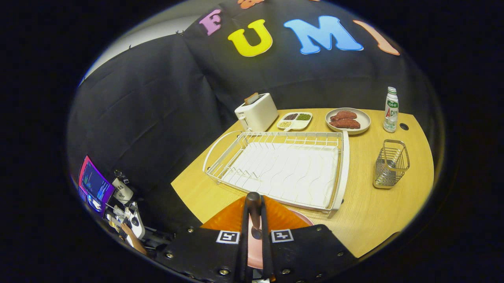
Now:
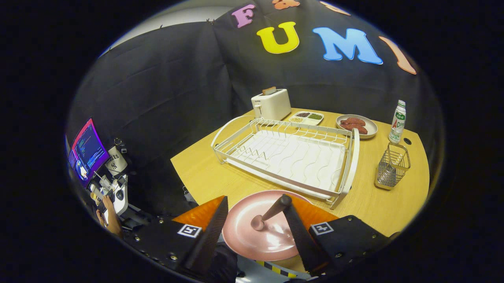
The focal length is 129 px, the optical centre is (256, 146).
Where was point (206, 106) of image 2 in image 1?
[194, 122]
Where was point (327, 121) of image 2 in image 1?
[316, 120]
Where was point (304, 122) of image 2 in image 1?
[293, 125]
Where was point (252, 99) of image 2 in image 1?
[236, 111]
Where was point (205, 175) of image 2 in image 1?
[205, 198]
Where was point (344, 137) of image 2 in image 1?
[335, 139]
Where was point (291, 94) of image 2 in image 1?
[275, 97]
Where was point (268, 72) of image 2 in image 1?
[247, 77]
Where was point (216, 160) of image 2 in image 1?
[212, 182]
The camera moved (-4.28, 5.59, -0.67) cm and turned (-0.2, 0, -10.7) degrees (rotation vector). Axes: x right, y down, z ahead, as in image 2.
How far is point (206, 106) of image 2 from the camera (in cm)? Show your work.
In image 1: (194, 122)
Lens distortion: too large to triangulate
Estimated depth ≈ 93.3 cm
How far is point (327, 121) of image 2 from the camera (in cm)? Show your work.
In image 1: (316, 120)
Lens distortion: too large to triangulate
Estimated depth ≈ 55.3 cm
